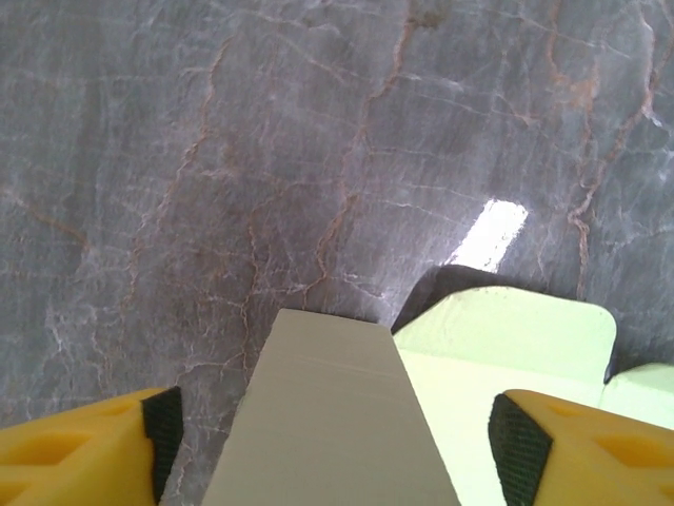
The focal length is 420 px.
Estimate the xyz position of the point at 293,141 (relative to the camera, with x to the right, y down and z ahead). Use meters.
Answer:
(-0.013, -0.038, 0.141)

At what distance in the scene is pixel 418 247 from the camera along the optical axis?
0.15 meters

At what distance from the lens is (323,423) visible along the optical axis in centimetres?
7.7

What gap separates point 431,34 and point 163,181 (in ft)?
0.34

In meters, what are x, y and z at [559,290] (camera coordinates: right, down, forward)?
(0.090, 0.014, 0.163)

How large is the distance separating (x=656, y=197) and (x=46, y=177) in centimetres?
22.2

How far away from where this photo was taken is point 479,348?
0.520 feet

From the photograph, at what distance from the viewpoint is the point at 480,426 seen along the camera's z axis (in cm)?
16.8

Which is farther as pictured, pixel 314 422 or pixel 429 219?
pixel 429 219

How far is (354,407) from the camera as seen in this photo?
3.31 inches

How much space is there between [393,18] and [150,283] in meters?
0.12

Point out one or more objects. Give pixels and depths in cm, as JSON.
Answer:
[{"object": "box", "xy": [506, 337], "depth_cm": 15.7}]

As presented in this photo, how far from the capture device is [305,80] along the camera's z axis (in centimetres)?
13.8

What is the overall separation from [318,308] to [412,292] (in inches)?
1.40

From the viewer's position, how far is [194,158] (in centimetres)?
13.8

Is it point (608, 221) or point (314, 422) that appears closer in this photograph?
point (314, 422)

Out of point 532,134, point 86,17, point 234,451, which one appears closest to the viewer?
point 234,451

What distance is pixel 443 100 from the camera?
145 mm
